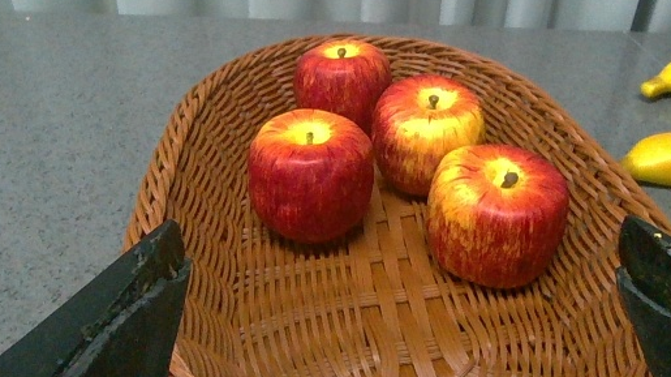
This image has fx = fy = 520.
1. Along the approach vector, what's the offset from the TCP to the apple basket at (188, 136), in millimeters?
181 mm
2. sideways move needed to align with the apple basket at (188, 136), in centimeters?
10.0 cm to the left
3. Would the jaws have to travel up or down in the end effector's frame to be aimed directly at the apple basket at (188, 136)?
down
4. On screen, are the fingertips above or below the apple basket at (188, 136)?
below
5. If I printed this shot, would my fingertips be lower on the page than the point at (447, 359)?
no
